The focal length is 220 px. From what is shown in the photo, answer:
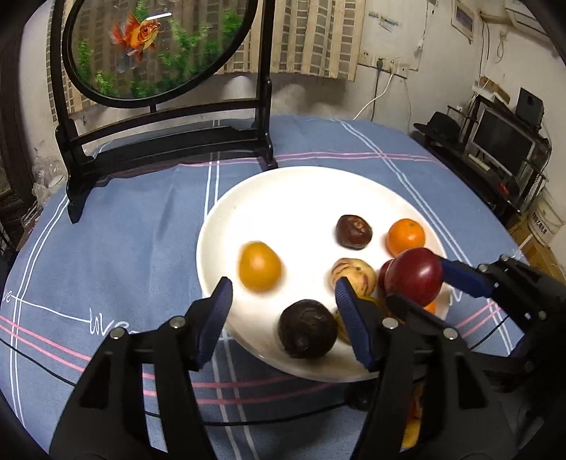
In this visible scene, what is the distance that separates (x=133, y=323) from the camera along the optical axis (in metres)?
0.143

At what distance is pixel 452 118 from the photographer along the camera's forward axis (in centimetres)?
91.9

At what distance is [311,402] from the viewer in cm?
11.9

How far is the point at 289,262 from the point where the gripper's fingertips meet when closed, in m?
0.079

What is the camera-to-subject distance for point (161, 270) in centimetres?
18.8

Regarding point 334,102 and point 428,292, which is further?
point 334,102

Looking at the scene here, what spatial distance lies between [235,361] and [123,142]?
514 millimetres

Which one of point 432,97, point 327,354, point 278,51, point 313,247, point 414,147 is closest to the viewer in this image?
point 327,354

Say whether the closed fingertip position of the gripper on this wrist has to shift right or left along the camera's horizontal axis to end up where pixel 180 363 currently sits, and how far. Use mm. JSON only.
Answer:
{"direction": "left", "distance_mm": 32}

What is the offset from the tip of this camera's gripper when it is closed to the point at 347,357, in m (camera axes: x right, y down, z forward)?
(0.050, 0.067, 0.008)

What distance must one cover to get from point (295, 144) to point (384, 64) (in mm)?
914

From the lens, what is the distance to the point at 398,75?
2.718ft

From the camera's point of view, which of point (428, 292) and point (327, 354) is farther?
point (327, 354)

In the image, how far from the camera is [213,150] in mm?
322

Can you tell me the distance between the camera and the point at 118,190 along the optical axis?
0.894ft

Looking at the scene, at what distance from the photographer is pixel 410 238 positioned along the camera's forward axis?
196mm

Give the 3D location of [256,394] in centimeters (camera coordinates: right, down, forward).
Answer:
(-1.9, 12.4, 12.2)

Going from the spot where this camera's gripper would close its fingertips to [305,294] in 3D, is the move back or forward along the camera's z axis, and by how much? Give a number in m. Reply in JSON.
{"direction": "forward", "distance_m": 0.055}

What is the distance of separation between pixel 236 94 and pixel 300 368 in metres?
0.975

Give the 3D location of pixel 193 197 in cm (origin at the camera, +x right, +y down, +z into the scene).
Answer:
(-11.9, -3.7, 27.3)

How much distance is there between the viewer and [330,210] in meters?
0.262

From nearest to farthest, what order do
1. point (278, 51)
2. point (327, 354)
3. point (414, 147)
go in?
point (327, 354) < point (414, 147) < point (278, 51)

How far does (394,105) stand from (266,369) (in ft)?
4.186

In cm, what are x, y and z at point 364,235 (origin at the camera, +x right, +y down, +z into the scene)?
(8.5, 1.1, 21.5)

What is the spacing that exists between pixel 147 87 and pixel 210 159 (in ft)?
0.555

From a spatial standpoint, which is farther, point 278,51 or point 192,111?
point 278,51

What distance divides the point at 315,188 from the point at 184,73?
0.247 meters
